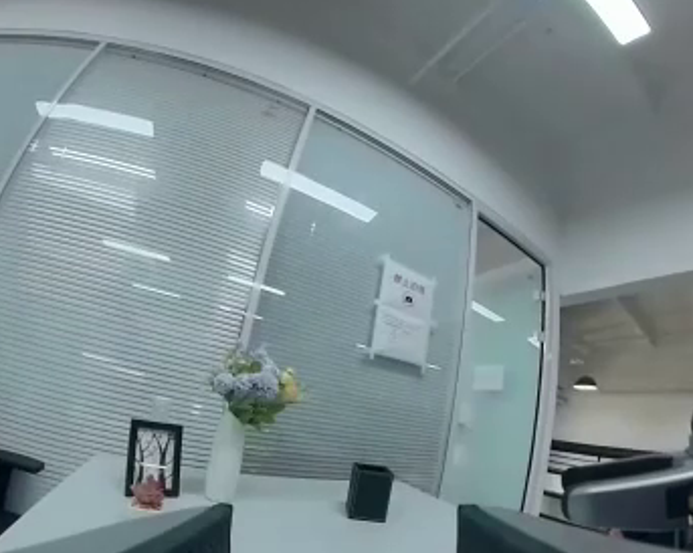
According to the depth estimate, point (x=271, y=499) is 0.56 m from the camera.
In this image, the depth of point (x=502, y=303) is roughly 1.88 m.
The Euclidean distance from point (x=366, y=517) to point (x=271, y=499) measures 0.23 m.
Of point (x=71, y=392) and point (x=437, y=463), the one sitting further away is point (x=437, y=463).
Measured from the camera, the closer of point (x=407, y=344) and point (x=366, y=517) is point (x=366, y=517).
